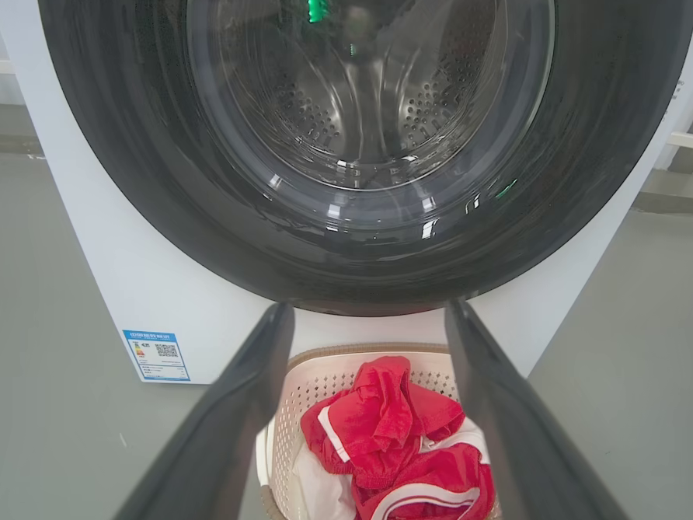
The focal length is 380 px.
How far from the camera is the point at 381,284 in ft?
1.327

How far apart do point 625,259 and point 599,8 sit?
0.898 m

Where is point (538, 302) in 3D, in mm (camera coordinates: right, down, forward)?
(241, 53, 470)

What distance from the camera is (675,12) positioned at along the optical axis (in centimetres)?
23.8

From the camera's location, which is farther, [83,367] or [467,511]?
[83,367]

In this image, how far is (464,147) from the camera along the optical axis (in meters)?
0.368

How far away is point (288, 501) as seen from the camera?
0.439 meters

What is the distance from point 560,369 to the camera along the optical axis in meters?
0.660

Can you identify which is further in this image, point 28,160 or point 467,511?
point 28,160

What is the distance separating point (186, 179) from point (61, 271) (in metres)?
0.584

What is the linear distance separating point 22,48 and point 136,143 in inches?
4.63

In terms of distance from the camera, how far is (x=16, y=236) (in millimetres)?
819

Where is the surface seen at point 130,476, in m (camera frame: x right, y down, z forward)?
(-0.271, 0.271, 0.489)

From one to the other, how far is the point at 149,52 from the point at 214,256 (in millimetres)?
188

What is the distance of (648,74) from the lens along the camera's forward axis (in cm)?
27.0

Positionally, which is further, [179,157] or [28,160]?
[28,160]

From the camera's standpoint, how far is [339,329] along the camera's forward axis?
19.75 inches
